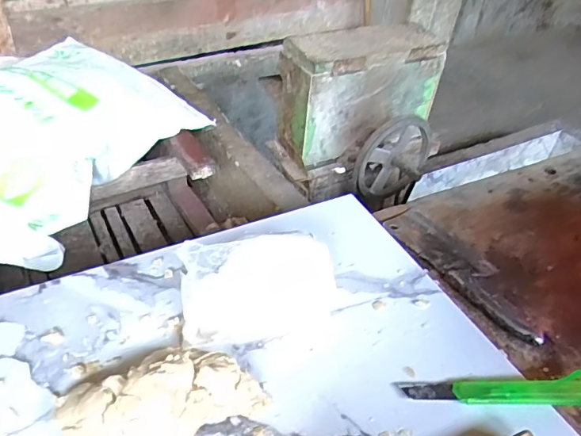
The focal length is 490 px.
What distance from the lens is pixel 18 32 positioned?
1.307 meters

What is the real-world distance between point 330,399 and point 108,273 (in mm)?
298

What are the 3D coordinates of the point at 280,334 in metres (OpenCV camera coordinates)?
(-0.010, 0.124, 0.525)

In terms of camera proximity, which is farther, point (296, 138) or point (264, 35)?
point (264, 35)

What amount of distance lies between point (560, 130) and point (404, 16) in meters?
0.963

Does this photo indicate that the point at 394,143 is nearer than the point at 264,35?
Yes

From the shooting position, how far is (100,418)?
41.6 centimetres

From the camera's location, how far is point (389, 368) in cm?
50.4

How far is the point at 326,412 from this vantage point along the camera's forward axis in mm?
468

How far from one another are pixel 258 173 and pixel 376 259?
1.863 ft

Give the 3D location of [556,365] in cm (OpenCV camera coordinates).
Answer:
(28.9, 16.0, 53.4)

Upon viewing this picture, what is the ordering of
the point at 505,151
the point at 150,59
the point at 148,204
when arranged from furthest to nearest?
1. the point at 505,151
2. the point at 150,59
3. the point at 148,204

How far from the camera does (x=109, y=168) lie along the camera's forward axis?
101.6 cm

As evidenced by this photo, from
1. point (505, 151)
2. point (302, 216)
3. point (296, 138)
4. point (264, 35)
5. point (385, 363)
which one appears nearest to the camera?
point (385, 363)

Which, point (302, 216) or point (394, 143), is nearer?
point (302, 216)

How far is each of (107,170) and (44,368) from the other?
1.967ft

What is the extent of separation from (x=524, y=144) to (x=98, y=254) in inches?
72.36

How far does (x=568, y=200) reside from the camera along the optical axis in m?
0.753

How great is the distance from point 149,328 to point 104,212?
79.2 centimetres

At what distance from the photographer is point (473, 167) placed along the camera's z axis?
2.011m

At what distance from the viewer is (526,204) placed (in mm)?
745

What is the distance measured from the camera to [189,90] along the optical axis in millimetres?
1398

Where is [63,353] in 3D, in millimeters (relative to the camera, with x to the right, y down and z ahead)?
(-231, 138, 498)
